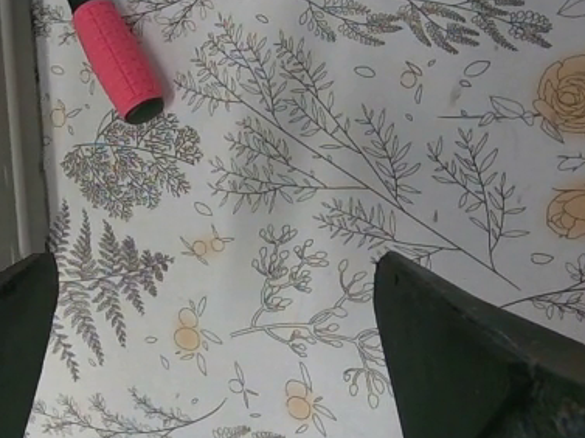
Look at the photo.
the pink handle at x=120, y=62 - width ... 22mm
the pink handle at x=120, y=62 longest visible dimension ... 55mm
